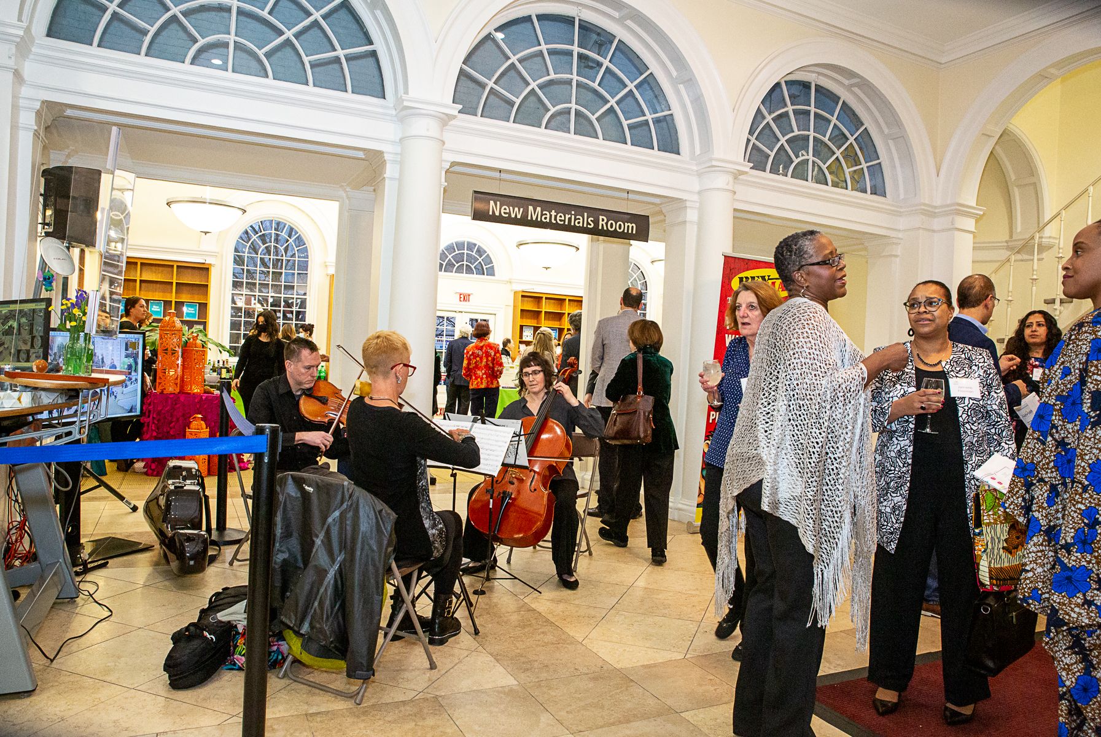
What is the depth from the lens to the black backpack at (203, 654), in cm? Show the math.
Edges: (167, 654), (229, 654)
Real size across the line of sight ~ 23.1 cm
Apparent size = 229 - 167 = 62 px
Focal length ~ 760 px
Distance from the camera = focal length * real size / apparent size = 760 * 23.1 / 62 = 283.2 cm
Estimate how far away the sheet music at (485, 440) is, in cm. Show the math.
Edges: (434, 421), (514, 433)
Real size across the line of sight ~ 35.9 cm
Apparent size = sqrt((514 - 434)**2 + (433 - 421)**2) = 81 px
Distance from the camera = focal length * real size / apparent size = 760 * 35.9 / 81 = 336.8 cm
